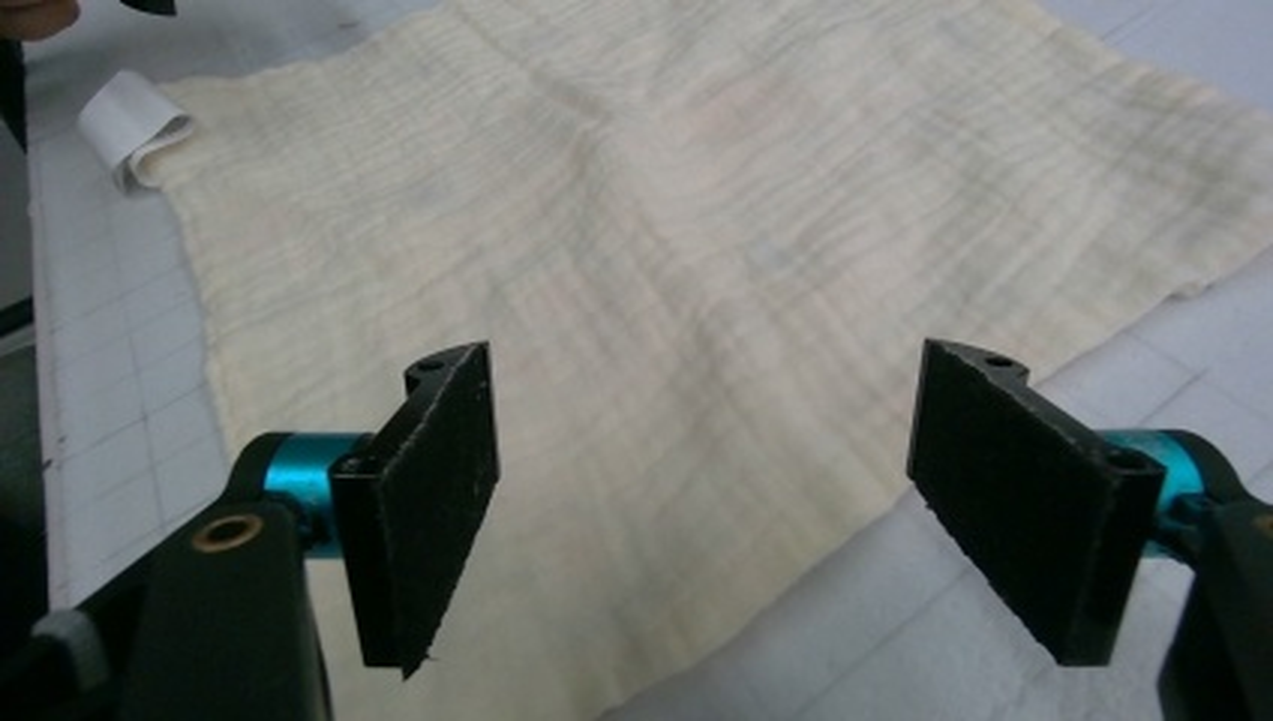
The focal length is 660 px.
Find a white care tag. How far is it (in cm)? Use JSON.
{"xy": [133, 124], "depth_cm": 25.6}
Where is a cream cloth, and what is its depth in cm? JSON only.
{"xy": [704, 193], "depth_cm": 19.9}
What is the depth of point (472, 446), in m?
0.095
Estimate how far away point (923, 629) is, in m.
0.121
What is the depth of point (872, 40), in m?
0.232
